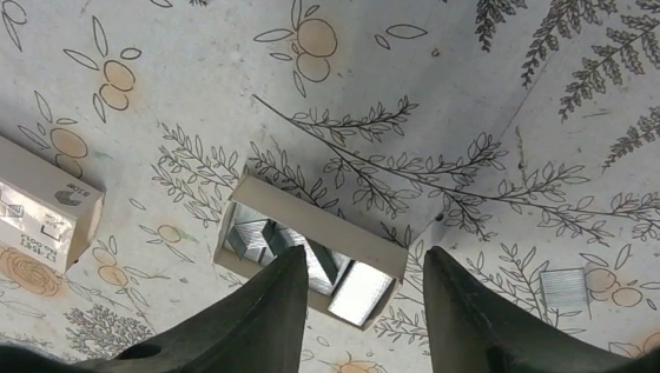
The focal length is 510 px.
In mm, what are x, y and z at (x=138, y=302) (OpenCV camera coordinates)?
(-78, 48, 213)

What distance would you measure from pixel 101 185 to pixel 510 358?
152mm

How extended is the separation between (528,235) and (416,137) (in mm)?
44

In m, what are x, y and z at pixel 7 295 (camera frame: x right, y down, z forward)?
(-0.144, 0.049, 0.237)

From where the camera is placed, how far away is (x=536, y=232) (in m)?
0.14

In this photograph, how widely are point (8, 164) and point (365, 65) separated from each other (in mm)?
121

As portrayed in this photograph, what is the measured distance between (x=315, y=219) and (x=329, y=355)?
7.3 cm

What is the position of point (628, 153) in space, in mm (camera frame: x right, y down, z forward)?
(73, -8, 120)

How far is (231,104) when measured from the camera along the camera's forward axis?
0.471 feet

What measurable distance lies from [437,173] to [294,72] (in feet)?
0.15

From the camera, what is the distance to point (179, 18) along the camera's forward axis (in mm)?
133

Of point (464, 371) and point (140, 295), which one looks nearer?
point (464, 371)

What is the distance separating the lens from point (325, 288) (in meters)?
0.16

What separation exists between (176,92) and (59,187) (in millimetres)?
57

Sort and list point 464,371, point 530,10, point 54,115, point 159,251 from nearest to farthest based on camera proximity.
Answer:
1. point 464,371
2. point 530,10
3. point 54,115
4. point 159,251

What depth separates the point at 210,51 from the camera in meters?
0.14

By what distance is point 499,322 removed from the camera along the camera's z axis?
85 mm

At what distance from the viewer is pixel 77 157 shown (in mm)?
173

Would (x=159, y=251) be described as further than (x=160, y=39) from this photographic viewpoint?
Yes

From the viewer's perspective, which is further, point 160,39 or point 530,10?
point 160,39

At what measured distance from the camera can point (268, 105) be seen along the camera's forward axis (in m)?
0.14

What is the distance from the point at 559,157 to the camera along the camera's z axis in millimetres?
125

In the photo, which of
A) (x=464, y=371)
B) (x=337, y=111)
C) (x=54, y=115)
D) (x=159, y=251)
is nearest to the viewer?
(x=464, y=371)
